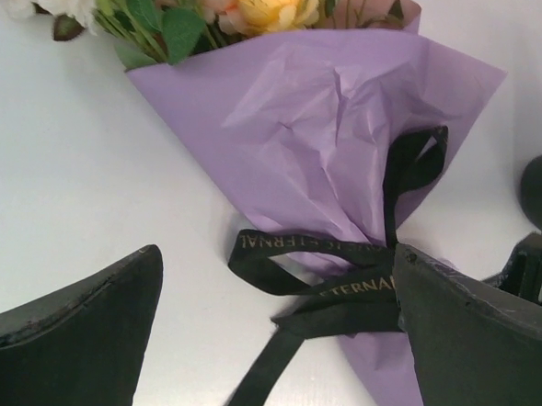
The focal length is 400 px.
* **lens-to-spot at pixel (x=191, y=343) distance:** 29 centimeters
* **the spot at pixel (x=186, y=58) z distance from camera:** 26 centimeters
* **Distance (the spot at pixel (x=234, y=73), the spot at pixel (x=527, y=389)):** 23 centimeters
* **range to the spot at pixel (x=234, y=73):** 25 centimeters
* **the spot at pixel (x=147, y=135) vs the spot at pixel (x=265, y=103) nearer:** The spot at pixel (x=265, y=103)
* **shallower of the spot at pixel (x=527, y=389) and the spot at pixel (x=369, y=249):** The spot at pixel (x=527, y=389)
